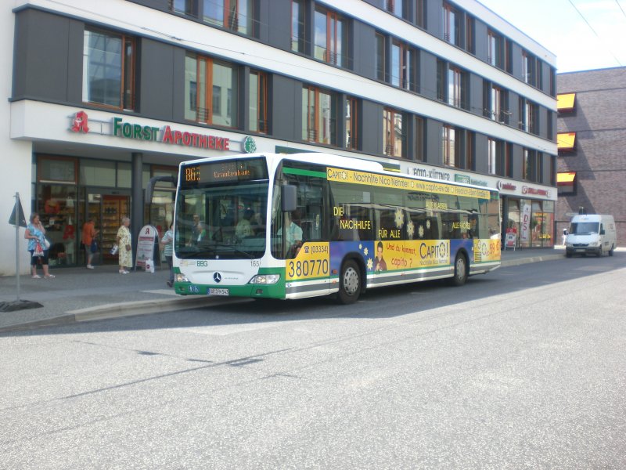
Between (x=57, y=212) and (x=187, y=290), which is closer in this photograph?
(x=187, y=290)

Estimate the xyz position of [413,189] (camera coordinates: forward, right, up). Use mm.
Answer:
(15547, 2482, 1110)

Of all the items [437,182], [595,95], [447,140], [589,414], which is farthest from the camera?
[595,95]

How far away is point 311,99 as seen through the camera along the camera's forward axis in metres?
25.4

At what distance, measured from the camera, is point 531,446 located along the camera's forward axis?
4.46 meters

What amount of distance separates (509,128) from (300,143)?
72.7 feet

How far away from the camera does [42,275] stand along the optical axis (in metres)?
17.3

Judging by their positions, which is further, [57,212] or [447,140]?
[447,140]

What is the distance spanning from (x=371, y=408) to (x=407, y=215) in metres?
10.2

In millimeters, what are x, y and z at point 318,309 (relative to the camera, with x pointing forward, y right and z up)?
(12461, 116, -1478)

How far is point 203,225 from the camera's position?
39.4 ft

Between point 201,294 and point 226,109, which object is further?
point 226,109

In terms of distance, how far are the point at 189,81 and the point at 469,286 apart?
11.0 m

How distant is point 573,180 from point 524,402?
193 feet

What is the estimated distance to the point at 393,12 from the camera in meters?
30.3

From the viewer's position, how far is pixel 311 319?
11.0 metres

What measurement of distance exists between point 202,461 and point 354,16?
1013 inches

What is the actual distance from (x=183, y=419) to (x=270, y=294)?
251 inches

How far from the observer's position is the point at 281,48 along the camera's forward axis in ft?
76.5

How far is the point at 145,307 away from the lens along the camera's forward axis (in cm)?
1227

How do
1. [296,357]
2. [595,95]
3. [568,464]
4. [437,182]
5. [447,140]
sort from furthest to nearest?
[595,95]
[447,140]
[437,182]
[296,357]
[568,464]

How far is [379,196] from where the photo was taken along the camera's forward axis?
559 inches

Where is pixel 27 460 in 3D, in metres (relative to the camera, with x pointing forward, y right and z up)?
(4.09, -1.85, -1.46)
